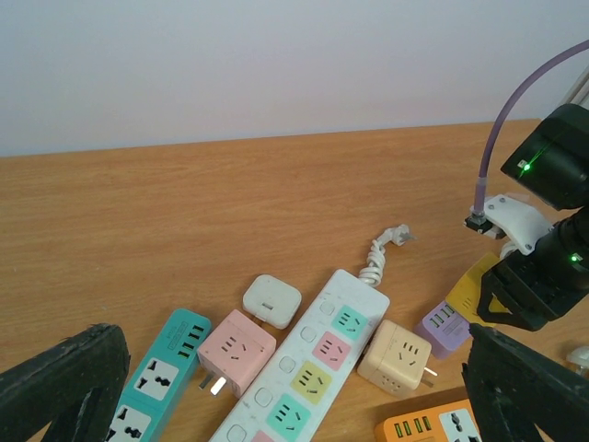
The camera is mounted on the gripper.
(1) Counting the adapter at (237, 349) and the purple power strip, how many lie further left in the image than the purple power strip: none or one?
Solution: one
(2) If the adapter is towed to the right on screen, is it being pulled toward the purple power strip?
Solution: yes
